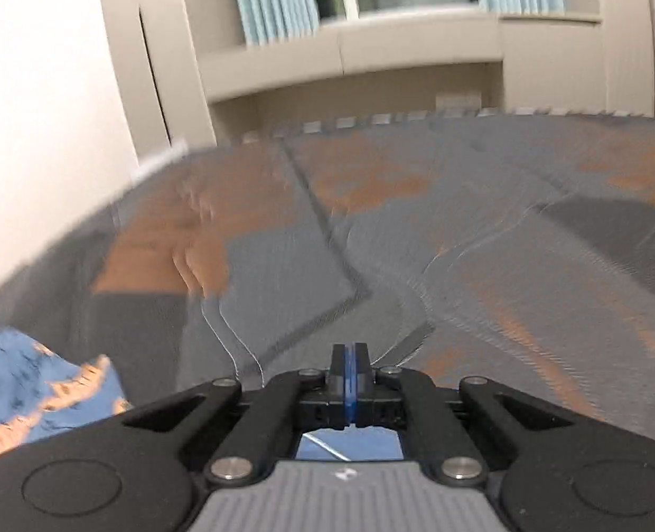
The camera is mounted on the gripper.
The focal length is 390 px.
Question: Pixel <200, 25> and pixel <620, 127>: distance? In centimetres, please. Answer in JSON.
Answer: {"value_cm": 182.4}

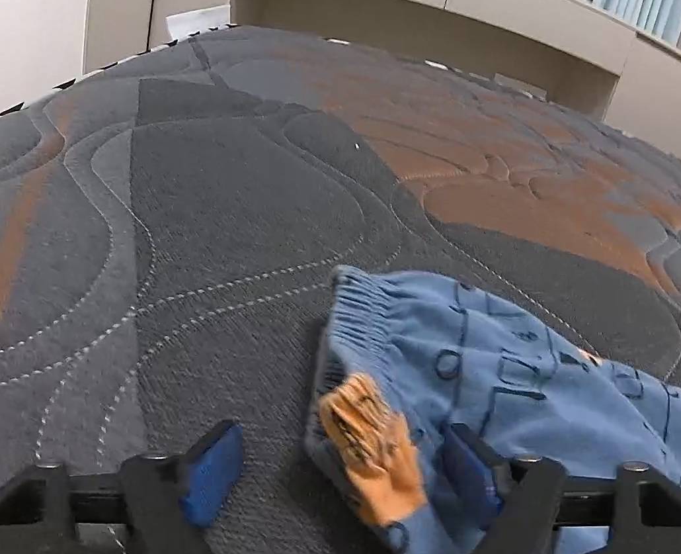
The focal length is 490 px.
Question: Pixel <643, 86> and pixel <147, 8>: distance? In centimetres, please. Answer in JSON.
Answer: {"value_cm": 174.4}

